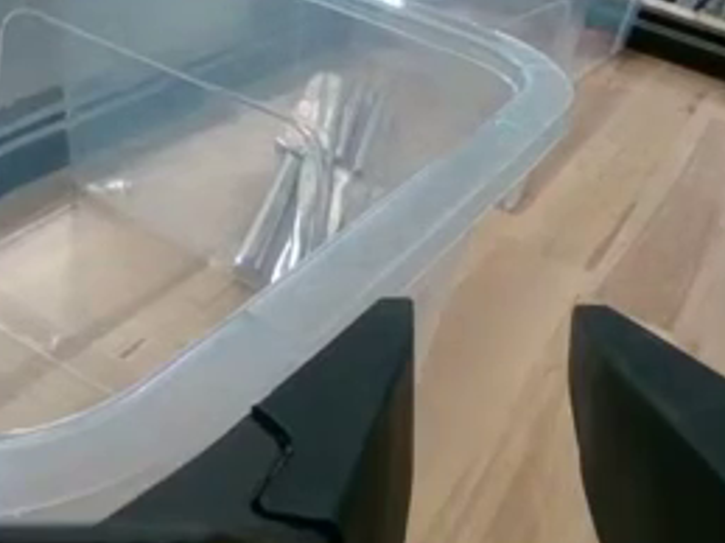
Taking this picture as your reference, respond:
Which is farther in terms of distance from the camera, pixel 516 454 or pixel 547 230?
pixel 547 230

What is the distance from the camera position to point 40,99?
382 millimetres

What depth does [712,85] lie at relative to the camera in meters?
0.673

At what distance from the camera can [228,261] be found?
0.377 meters

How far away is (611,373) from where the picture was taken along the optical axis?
3.46 inches

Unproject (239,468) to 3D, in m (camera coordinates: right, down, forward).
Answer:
(-0.009, 0.014, 0.068)

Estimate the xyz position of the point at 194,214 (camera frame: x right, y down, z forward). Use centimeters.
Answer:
(-6.7, -2.4, 37.1)

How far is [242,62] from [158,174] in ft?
0.294

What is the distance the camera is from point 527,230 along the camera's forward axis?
1.481ft

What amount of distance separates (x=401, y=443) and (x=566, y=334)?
0.303 m

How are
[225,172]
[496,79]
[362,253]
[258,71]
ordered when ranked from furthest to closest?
[225,172] → [258,71] → [496,79] → [362,253]

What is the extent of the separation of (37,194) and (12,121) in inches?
1.37

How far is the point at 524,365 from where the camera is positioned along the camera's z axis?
0.360 meters

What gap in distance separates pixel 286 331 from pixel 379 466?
0.056m

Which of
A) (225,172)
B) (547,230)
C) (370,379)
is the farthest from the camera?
(547,230)

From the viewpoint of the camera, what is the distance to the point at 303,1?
0.266 meters

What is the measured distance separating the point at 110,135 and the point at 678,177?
33.2cm

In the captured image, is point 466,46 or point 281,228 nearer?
point 466,46

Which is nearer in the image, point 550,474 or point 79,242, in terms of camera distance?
point 550,474

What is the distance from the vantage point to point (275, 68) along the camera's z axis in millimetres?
291

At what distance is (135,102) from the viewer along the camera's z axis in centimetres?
34.7

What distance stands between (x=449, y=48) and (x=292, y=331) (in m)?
0.130

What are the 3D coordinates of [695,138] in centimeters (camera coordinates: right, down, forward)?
(22.1, -8.8, 58.4)
